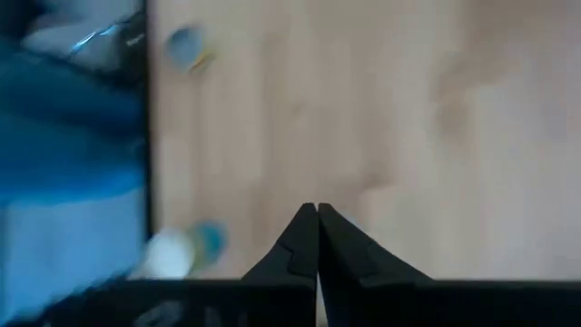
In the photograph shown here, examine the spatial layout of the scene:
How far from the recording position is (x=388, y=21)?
40.2 centimetres

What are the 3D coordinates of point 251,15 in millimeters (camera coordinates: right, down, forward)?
(-62, -229, 457)

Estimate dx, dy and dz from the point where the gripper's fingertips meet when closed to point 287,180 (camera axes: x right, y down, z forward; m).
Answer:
(-0.016, 0.009, 0.322)

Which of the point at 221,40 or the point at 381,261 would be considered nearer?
the point at 381,261

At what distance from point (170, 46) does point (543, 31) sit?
509 millimetres

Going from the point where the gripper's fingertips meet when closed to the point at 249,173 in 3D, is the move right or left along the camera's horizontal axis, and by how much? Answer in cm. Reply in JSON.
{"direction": "left", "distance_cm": 7.4}

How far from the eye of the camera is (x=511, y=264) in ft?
1.161

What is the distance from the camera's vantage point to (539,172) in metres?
0.350

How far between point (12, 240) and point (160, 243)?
1.725 meters

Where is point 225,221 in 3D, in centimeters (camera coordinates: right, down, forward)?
(-10.1, 9.3, 45.4)

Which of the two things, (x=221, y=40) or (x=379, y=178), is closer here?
(x=379, y=178)

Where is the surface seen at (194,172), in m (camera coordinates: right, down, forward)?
(-0.156, 0.017, 0.472)

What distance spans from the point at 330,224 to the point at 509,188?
37.7 cm

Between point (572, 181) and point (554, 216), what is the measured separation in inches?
1.83

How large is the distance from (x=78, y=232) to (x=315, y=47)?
147.4 cm

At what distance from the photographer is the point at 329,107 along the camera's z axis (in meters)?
0.419

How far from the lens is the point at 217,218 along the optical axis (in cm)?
45.8

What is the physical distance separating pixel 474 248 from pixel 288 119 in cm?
30.0

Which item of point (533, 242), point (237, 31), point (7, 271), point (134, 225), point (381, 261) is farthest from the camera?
point (7, 271)

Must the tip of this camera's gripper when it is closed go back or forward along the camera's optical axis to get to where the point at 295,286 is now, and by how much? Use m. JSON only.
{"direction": "back", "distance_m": 0.077}

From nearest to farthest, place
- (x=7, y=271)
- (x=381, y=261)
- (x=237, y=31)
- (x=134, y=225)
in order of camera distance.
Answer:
(x=381, y=261) → (x=237, y=31) → (x=134, y=225) → (x=7, y=271)

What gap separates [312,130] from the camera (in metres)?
0.424

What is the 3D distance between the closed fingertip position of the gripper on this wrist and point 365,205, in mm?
309

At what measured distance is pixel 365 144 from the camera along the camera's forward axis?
404 mm

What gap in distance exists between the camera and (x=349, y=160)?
409mm

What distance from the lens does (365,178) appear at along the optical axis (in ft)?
1.321
